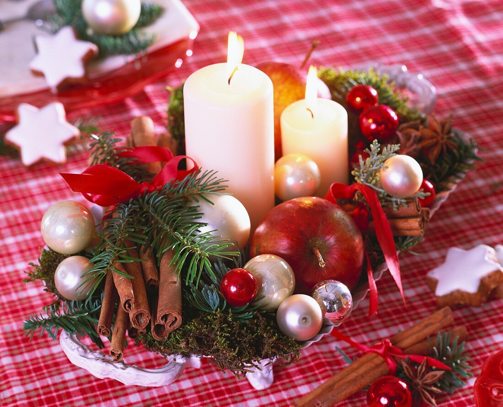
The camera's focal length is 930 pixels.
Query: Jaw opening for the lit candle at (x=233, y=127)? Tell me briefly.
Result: Roughly 0.066 m.
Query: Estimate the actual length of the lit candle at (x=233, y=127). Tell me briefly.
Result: Estimated 0.140 m.
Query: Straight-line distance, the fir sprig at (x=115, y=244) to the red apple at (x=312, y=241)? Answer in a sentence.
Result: The distance is about 0.139 m.
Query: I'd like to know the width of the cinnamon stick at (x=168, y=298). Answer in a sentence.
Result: It measures about 0.015 m.
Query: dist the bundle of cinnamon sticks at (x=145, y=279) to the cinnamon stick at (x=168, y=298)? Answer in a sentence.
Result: I get 0.036 m.
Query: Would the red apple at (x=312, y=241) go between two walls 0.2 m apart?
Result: yep
